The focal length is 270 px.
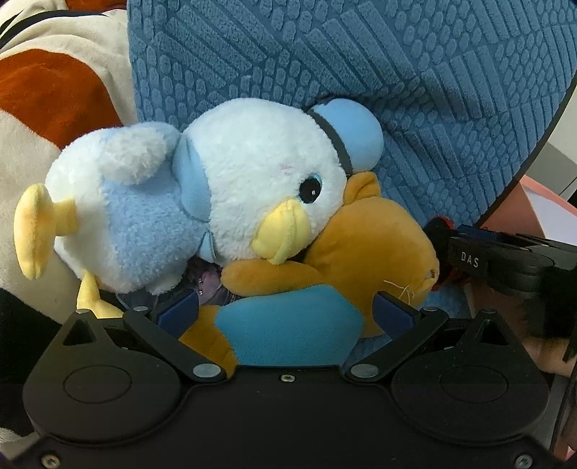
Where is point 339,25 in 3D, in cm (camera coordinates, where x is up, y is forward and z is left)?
(13.0, 13.1, -3.1)

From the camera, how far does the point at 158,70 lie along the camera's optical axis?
0.478 ft

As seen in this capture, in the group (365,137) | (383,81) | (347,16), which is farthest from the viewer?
(365,137)

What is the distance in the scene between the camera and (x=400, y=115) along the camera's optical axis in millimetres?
195

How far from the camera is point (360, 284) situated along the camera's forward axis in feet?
0.563

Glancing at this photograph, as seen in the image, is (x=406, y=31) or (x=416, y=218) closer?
(x=406, y=31)

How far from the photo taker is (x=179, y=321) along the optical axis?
0.109 meters

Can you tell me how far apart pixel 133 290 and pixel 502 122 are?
32.0 cm

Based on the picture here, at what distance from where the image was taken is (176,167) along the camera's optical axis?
0.142 metres

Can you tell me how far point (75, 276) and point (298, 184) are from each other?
17.7cm

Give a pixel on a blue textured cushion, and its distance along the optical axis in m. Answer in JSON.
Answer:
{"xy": [396, 72], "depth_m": 0.156}

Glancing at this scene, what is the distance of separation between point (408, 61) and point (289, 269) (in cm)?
16.5

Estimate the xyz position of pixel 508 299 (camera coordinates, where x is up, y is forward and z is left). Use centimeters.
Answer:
(-7.4, 22.2, -24.2)

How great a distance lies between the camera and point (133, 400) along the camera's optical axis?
0.044 m

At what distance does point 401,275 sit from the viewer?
17.0 cm

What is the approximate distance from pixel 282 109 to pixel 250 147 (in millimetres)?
43

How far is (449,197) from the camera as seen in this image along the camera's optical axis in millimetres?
249

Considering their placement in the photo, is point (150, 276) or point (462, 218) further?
point (462, 218)
